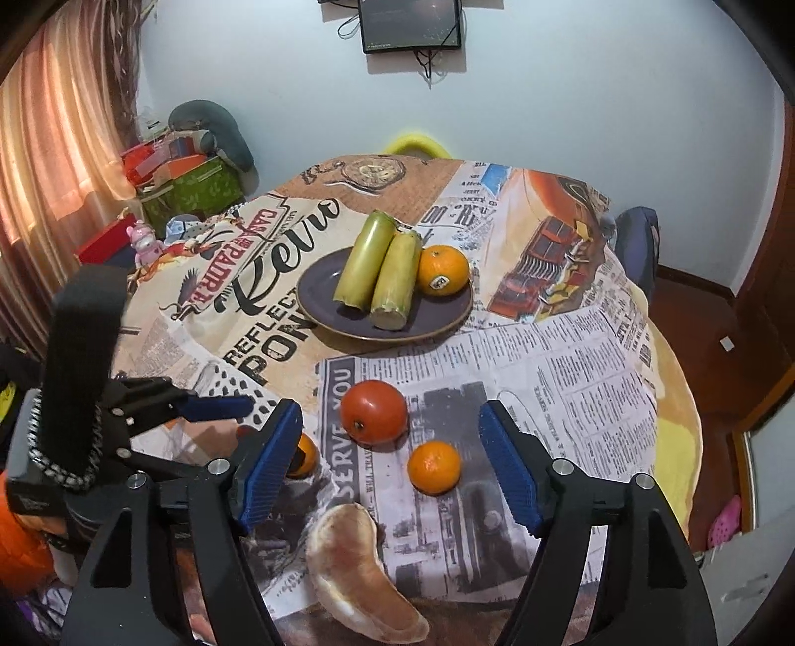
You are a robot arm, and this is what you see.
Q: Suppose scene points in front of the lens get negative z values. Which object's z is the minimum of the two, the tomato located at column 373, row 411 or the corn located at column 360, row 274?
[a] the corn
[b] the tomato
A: a
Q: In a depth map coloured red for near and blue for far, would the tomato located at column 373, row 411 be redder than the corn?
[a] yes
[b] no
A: a
